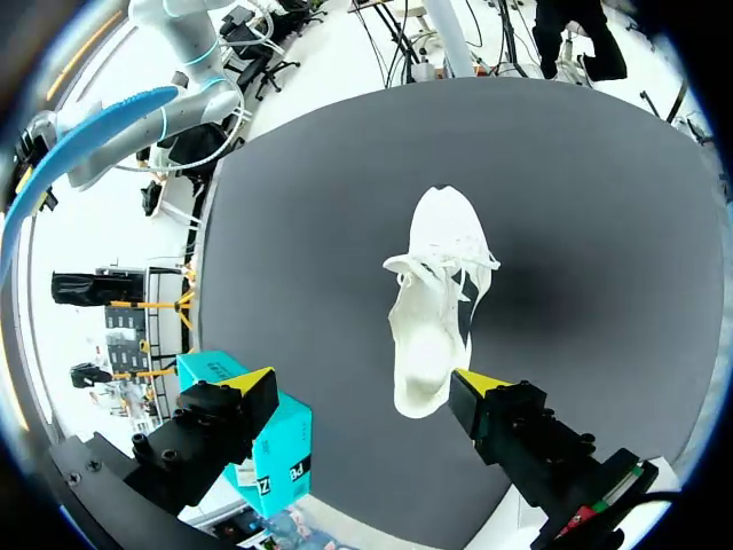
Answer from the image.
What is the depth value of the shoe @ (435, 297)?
Roughly 0.246 m from the viewpoint.
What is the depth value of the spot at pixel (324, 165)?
Roughly 0.463 m from the viewpoint.
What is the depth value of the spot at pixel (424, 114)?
Roughly 0.356 m from the viewpoint.
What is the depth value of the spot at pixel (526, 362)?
Roughly 0.261 m from the viewpoint.
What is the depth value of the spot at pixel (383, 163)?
Roughly 0.394 m from the viewpoint.
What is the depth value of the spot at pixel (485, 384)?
Roughly 0.085 m from the viewpoint.
